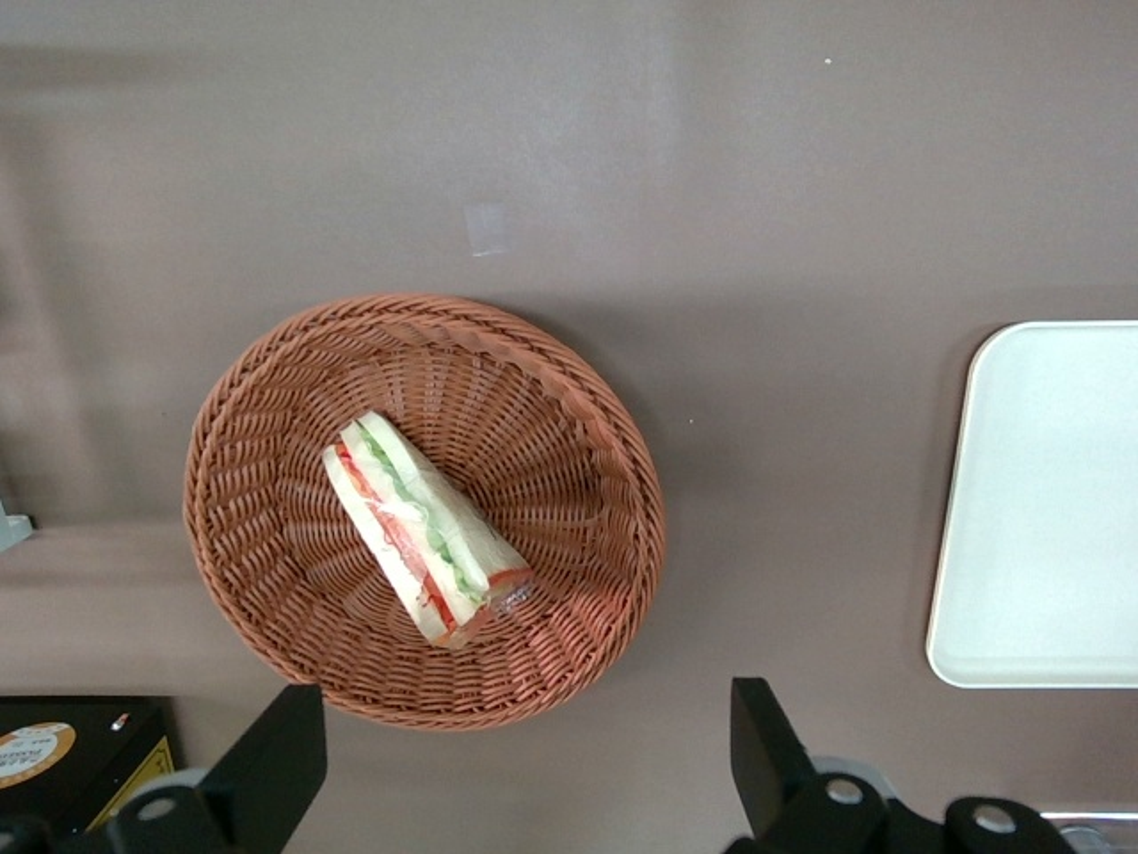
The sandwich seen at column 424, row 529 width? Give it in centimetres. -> About 6.2 cm
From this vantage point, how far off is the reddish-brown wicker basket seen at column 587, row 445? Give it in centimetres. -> About 44.5 cm
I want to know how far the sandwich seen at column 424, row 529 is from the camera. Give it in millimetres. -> About 382 mm
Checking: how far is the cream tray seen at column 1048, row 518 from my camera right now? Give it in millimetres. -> About 462 mm
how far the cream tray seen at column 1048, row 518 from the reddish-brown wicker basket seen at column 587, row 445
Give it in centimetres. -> About 31.5 cm
